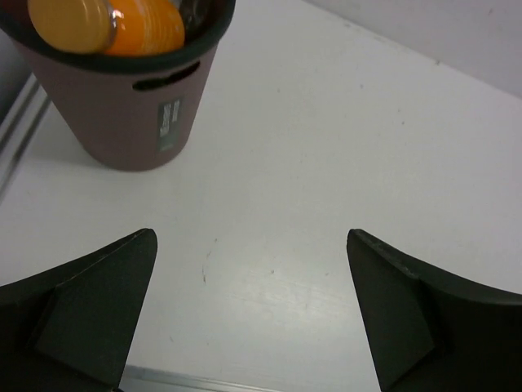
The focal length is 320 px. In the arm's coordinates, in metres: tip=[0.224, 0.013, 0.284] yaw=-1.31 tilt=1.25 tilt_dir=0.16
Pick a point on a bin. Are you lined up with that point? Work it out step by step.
Bin: at (115, 115)
Going straight down, the gripper lands at: (192, 288)
Gap right in the image ≈ -0.094 m
Gap up in the image ≈ 0.138 m
Image right, in the arm's axes = (cos(yaw), sin(yaw)) = (cos(-1.31), sin(-1.31)) = (0.258, -0.966)
Image up, in the arm's axes = (-sin(yaw), cos(yaw)) = (0.966, 0.258)
Move = gap right × image right + gap up × image up = -0.094 × (0.258, -0.966) + 0.138 × (0.966, 0.258) = (0.109, 0.126) m
New position = tip + move = (0.224, 0.013) + (0.109, 0.126) = (0.333, 0.139) m
Distance to move = √(0.109² + 0.126²) = 0.167 m
Lined up (within 0.02 m)? 0.167 ≥ 0.02, so no
